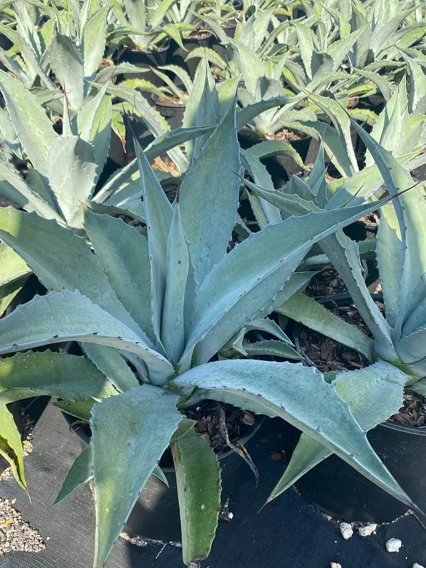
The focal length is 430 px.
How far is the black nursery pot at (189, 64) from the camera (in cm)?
294.3
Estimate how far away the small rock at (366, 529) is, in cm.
115.1
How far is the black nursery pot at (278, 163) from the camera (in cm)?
199.1
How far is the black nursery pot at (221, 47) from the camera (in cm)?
317.0
